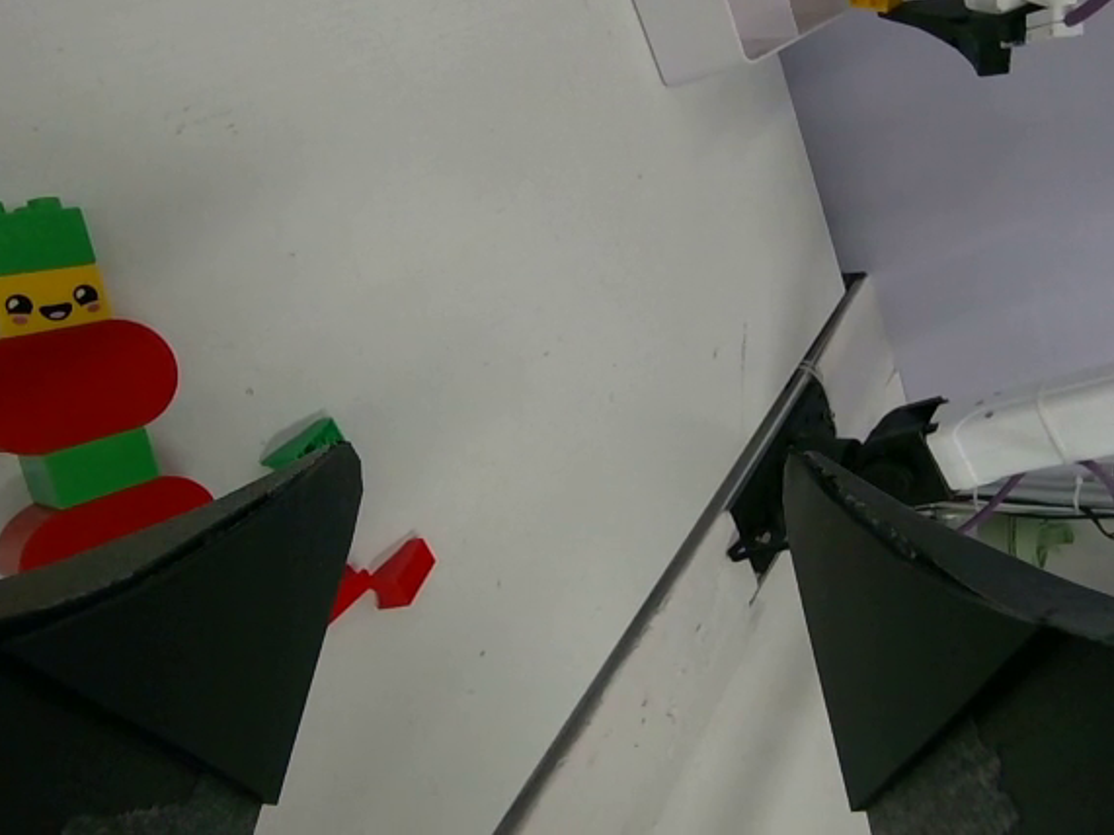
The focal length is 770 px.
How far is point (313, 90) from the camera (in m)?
0.353
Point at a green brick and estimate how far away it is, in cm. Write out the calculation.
Location: (77, 475)
Edge pixels: (84, 446), (97, 499)
Size in pixels = √((97 - 84)² + (499 - 446)²) = 55 px
True size ≈ 1.8 cm
Distance = focal length × true size / size in pixels = 770 × 1.8 / 55 = 25.2 cm
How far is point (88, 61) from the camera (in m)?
0.282
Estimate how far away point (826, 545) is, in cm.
12.4
